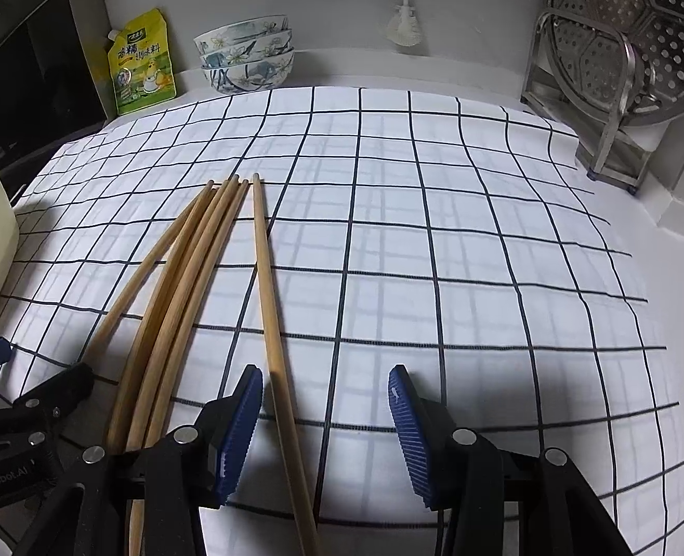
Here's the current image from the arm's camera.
Q1. Estimate the camera's range to point (96, 101). Reply in plain English.
A1. Roughly 351 mm.

Q2. Estimate the camera's range to point (391, 280). Reply in plain English.
A2. Roughly 160 mm.

Q3. Estimate the camera's range to the single chopstick located at (269, 300). Reply in plain English.
A3. Roughly 150 mm.

Q4. Estimate the camera's range to point (325, 283). Reply in plain English.
A4. Roughly 160 mm.

Q5. Estimate the camera's range to point (323, 103). Reply in plain English.
A5. Roughly 280 mm.

Q6. Estimate the camera's range to point (71, 267). Reply in plain English.
A6. Roughly 174 mm.

Q7. Quick one: point (143, 173) nearer the lens than point (256, 228)? (yes/no)
A7. no

Q8. I'd like to know the distance between the single chopstick located at (269, 300) and point (143, 173). Reply in plain English.
A8. They're about 207 mm apart.

